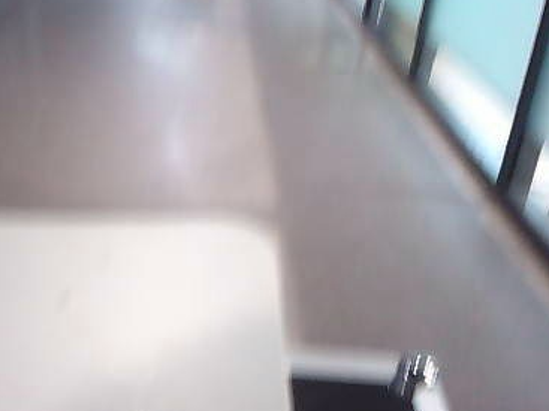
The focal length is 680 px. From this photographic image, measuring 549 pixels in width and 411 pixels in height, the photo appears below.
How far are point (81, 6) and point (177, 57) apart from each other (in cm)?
106.9

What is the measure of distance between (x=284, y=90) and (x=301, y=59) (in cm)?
50.1

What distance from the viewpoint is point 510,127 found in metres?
2.208

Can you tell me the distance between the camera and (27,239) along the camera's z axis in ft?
1.831

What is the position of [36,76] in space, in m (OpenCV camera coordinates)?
(-1.054, -0.570, 2.923)

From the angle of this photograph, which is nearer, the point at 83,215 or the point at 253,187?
the point at 83,215

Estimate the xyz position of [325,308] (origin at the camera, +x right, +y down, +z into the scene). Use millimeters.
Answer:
(124, 253, 1709)

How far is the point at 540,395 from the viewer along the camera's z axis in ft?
5.060

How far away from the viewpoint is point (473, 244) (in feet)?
6.787

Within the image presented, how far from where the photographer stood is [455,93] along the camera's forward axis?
9.578 feet

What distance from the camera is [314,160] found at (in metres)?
2.459

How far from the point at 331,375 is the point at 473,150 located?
2015mm

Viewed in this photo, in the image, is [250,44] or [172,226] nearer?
[172,226]

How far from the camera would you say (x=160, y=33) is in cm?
366.3

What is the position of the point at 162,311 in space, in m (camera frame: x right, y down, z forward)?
(-0.082, 0.078, 0.499)

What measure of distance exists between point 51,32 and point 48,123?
4.006ft

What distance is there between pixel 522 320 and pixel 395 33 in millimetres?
2145

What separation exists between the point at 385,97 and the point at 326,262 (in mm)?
1421

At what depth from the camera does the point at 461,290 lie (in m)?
1.850

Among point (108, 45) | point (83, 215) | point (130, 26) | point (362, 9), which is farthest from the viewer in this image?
point (362, 9)

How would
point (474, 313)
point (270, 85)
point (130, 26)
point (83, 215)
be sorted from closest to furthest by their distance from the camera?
1. point (474, 313)
2. point (83, 215)
3. point (270, 85)
4. point (130, 26)

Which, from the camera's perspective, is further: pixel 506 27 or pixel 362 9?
pixel 362 9

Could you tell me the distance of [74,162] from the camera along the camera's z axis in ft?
7.409
